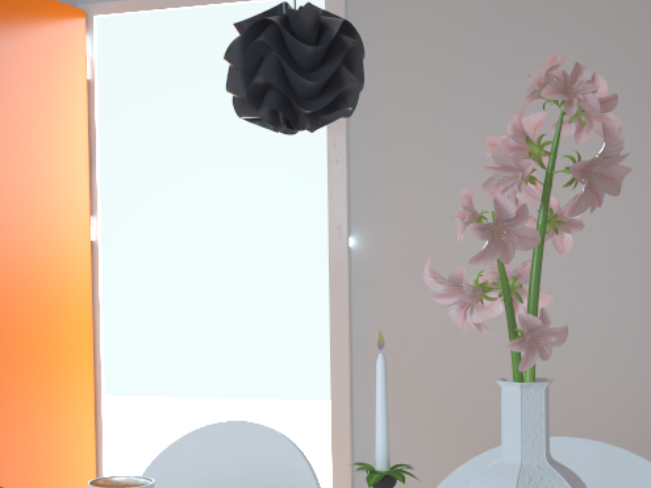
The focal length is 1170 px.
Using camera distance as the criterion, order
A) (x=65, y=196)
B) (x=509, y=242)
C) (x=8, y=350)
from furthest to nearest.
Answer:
(x=65, y=196) → (x=8, y=350) → (x=509, y=242)

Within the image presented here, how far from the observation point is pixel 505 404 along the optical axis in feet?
4.09

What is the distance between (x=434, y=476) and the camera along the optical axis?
3919 mm

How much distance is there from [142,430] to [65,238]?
36.1 ft

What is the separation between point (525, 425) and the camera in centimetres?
123

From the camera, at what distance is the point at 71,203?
158 inches

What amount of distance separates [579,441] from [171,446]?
0.69 meters

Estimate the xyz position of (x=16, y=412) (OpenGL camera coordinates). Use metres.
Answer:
(-0.99, -0.54, -3.64)

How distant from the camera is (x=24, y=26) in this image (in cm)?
375

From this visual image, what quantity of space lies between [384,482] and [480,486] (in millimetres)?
108

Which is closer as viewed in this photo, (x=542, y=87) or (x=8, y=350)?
(x=542, y=87)

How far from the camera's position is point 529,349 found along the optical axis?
48.0 inches

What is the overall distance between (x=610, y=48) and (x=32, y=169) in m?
1.88

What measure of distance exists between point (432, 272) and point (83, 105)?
10.2ft

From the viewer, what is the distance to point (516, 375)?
1249 mm

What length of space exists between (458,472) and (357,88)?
25.5 inches

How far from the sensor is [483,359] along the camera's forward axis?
389 centimetres

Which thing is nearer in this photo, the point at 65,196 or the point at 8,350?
the point at 8,350

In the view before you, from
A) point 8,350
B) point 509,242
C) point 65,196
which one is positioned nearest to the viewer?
point 509,242

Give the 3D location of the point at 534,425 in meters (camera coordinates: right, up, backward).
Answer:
(0.22, -0.19, -1.24)

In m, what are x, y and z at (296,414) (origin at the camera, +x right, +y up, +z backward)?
(-0.40, -2.35, -16.00)

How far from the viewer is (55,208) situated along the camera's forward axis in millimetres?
3912
